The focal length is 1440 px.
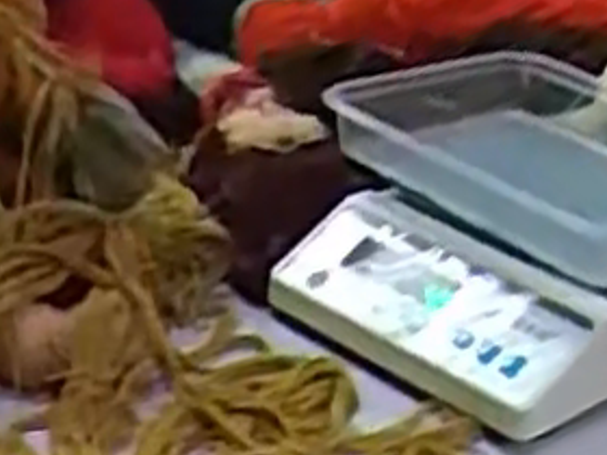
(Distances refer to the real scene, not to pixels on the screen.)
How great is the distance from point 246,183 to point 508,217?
162mm

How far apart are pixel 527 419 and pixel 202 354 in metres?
0.19

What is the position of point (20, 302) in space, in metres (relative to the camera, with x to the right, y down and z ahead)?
(-0.146, 0.038, 0.737)

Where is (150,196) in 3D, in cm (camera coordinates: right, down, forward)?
(-8.8, -1.8, 83.0)

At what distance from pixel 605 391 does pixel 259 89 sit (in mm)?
355

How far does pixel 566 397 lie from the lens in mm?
723

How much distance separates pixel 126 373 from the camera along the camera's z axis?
2.415 ft

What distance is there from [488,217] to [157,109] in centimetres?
29.3

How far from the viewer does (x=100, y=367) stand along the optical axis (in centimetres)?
73.0

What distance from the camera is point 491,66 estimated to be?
91.2 centimetres

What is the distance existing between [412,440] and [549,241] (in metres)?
0.14

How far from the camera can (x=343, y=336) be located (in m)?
0.78

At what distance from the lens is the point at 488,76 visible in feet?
3.00

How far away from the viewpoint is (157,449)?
2.222ft

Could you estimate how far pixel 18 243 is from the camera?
0.74m

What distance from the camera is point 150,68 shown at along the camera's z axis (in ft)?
3.28

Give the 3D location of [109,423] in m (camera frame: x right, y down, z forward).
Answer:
(-0.096, 0.097, 0.703)

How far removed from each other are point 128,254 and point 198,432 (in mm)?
135
